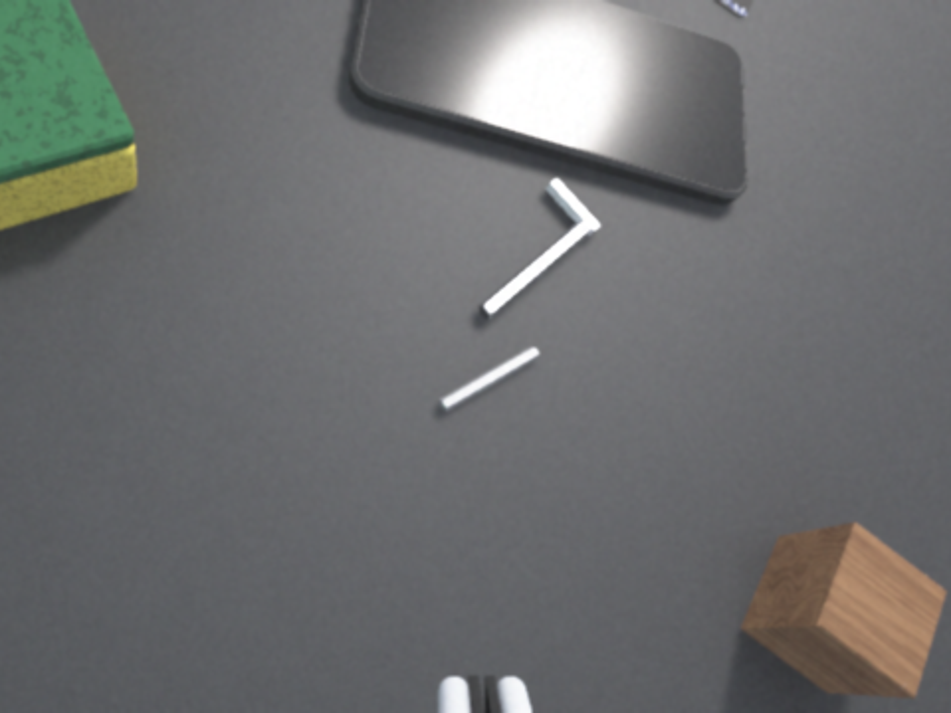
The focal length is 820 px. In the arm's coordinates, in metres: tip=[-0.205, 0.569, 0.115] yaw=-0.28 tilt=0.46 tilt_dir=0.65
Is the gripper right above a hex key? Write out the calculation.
Hex key: at (547, 256)
Where the gripper would land: (400, 694)
Offset right in the picture ≈ 0.045 m
Offset up in the picture ≈ 0.127 m
Picture right, in the arm's axes = (cos(yaw), sin(yaw)) = (cos(-0.28), sin(-0.28)) = (0.961, -0.276)
Picture up, in the arm's axes = (-sin(yaw), cos(yaw)) = (0.276, 0.961)
Move = offset right × picture right + offset up × picture up = 0.045 × (0.961, -0.276) + 0.127 × (0.276, 0.961) = (0.078, 0.110) m
Target = tip + move = (-0.205, 0.569) + (0.078, 0.110) = (-0.127, 0.679) m
Distance to move = √(0.078² + 0.110²) = 0.135 m
Lined up (within 0.02 m)? 0.135 ≥ 0.02, so no
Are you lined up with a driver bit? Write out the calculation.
Driver bit: at (488, 379)
Where the gripper would land: (400, 694)
Offset right in the picture ≈ 0.024 m
Offset up in the picture ≈ 0.085 m
Picture right, in the arm's axes = (cos(yaw), sin(yaw)) = (cos(-0.28), sin(-0.28)) = (0.961, -0.276)
Picture up, in the arm's axes = (-sin(yaw), cos(yaw)) = (0.276, 0.961)
Move = offset right × picture right + offset up × picture up = 0.024 × (0.961, -0.276) + 0.085 × (0.276, 0.961) = (0.047, 0.075) m
Target = tip + move = (-0.205, 0.569) + (0.047, 0.075) = (-0.158, 0.644) m
Distance to move = √(0.047² + 0.075²) = 0.089 m
Lined up (within 0.02 m)? 0.089 ≥ 0.02, so no
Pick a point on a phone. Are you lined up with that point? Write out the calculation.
Phone: at (563, 86)
Where the gripper would land: (400, 694)
Offset right in the picture ≈ 0.052 m
Offset up in the picture ≈ 0.191 m
Picture right, in the arm's axes = (cos(yaw), sin(yaw)) = (cos(-0.28), sin(-0.28)) = (0.961, -0.276)
Picture up, in the arm's axes = (-sin(yaw), cos(yaw)) = (0.276, 0.961)
Move = offset right × picture right + offset up × picture up = 0.052 × (0.961, -0.276) + 0.191 × (0.276, 0.961) = (0.103, 0.169) m
Target = tip + move = (-0.205, 0.569) + (0.103, 0.169) = (-0.102, 0.738) m
Distance to move = √(0.103² + 0.169²) = 0.198 m
Lined up (within 0.02 m)? 0.198 ≥ 0.02, so no
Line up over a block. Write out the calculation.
Block: at (846, 612)
Where the gripper would land: (400, 694)
Offset right in the picture ≈ 0.112 m
Offset up in the picture ≈ 0.020 m
Picture right, in the arm's axes = (cos(yaw), sin(yaw)) = (cos(-0.28), sin(-0.28)) = (0.961, -0.276)
Picture up, in the arm's axes = (-sin(yaw), cos(yaw)) = (0.276, 0.961)
Move = offset right × picture right + offset up × picture up = 0.112 × (0.961, -0.276) + 0.020 × (0.276, 0.961) = (0.113, -0.012) m
Target = tip + move = (-0.205, 0.569) + (0.113, -0.012) = (-0.092, 0.557) m
Distance to move = √(0.113² + (-0.012)²) = 0.114 m
Lined up before moving (within 0.02 m)? 0.114 ≥ 0.02, so no
